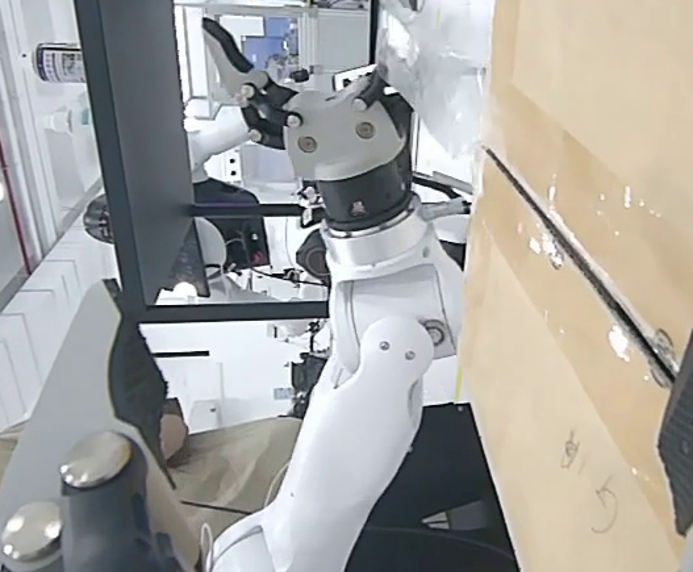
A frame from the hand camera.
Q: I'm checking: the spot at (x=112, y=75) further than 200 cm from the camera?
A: no
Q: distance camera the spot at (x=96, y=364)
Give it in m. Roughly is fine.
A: 0.10 m
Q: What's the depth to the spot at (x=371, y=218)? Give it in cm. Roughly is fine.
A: 42 cm
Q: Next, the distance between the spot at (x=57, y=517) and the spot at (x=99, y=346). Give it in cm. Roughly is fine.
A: 3 cm
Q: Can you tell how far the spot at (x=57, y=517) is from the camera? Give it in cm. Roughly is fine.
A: 8 cm
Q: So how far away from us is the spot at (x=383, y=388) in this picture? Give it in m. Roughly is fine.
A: 0.46 m
